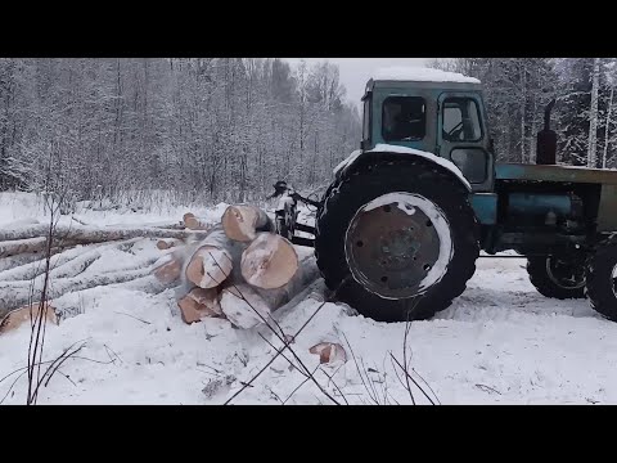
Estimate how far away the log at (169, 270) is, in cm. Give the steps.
Endpoints: (156, 279), (180, 258)
Physical size ~ 29.0 cm
Size in pixels = sqrt((180 - 156)**2 + (279 - 258)**2) = 32 px
Focal length ~ 530 px
Distance = focal length * physical size / size in pixels = 530 * 29.0 / 32 = 480.3 cm
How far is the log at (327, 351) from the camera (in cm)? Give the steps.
Endpoints: (310, 353), (344, 348)
Physical size ~ 22.7 cm
Size in pixels = sqrt((344 - 310)**2 + (353 - 348)**2) = 34 px
Distance = focal length * physical size / size in pixels = 530 * 22.7 / 34 = 353.9 cm
